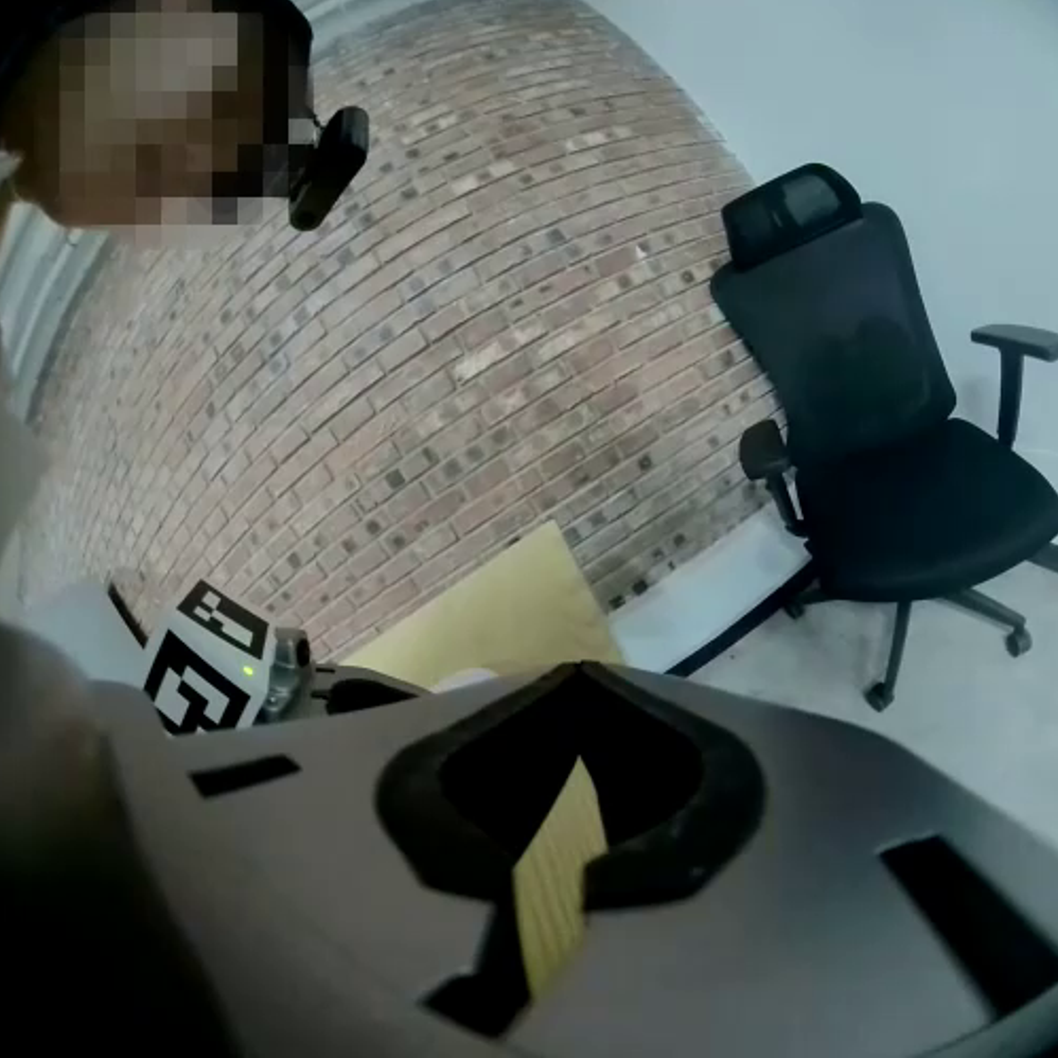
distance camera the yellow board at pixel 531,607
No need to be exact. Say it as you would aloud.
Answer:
thirty-five centimetres
